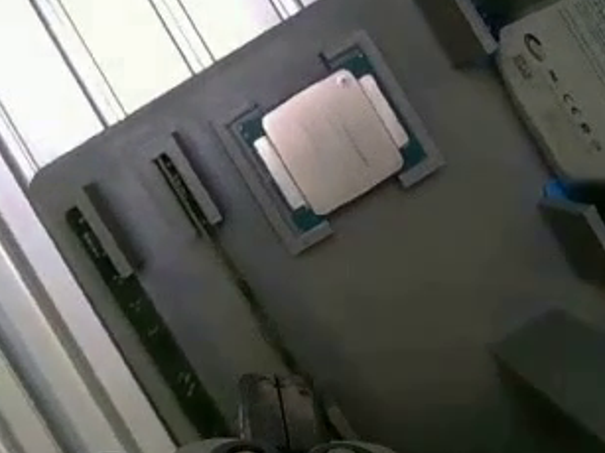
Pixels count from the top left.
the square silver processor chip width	48 mm.
